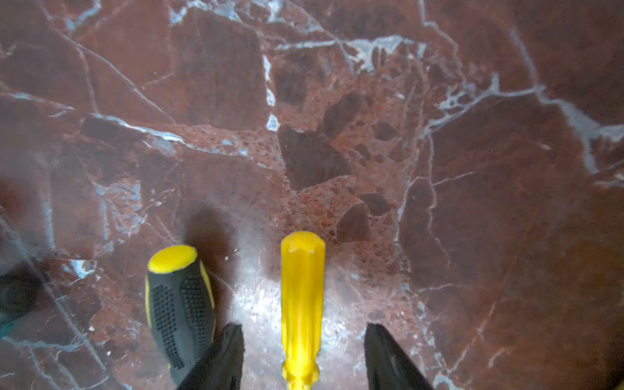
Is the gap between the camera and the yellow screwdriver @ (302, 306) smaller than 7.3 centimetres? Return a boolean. False
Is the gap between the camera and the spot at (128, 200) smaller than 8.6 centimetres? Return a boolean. False
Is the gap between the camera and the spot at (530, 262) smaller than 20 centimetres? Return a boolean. True
